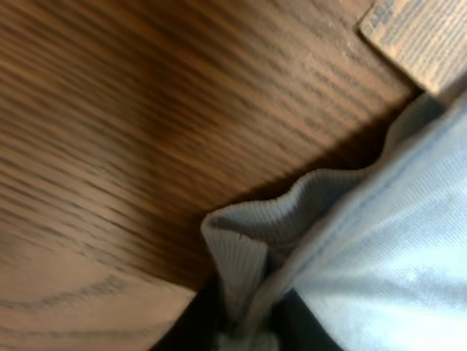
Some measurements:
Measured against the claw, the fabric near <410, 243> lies right.
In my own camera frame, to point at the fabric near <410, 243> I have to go up.
